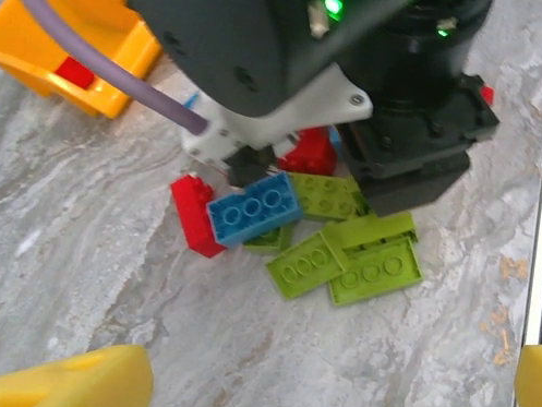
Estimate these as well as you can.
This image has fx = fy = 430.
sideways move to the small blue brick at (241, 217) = 6 cm left
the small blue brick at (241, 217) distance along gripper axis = 21 cm
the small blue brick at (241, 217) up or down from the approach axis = down
